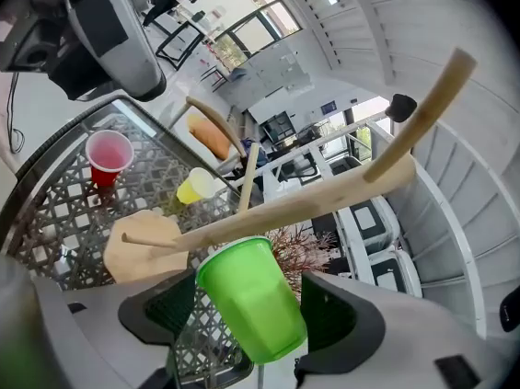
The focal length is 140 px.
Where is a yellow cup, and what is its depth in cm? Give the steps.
Position in the image: (198, 185)
Endpoints: (185, 180), (209, 198)
Span in the image = √((209 - 185)² + (198 - 180)²) = 30 px
Actual span ≈ 6.4 cm
Depth = focal length × actual span / span in the image = 140 × 6.4 / 30 = 29.9 cm
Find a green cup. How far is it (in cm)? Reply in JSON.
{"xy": [243, 280], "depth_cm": 8.0}
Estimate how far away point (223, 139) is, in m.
1.299
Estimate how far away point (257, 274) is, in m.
0.096
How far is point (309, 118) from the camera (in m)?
3.366
